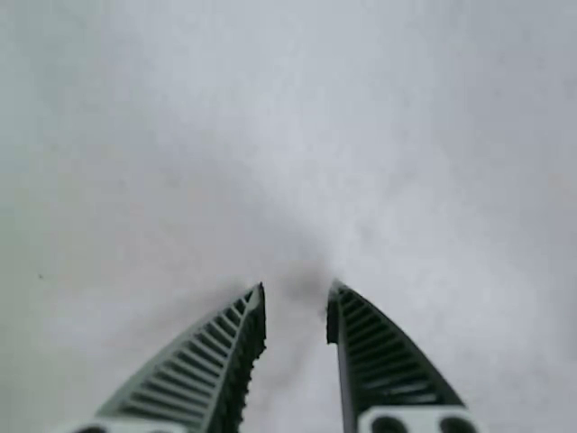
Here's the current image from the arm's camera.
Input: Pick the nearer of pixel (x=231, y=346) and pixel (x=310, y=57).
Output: pixel (x=231, y=346)
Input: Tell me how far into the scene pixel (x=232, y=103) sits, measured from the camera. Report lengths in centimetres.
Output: about 14.5 centimeters
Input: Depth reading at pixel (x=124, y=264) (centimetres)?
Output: about 15.2 centimeters
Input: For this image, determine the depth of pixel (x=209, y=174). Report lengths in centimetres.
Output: about 14.8 centimeters
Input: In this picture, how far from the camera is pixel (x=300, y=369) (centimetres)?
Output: about 16.0 centimeters
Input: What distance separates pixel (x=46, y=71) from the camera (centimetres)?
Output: about 14.1 centimeters
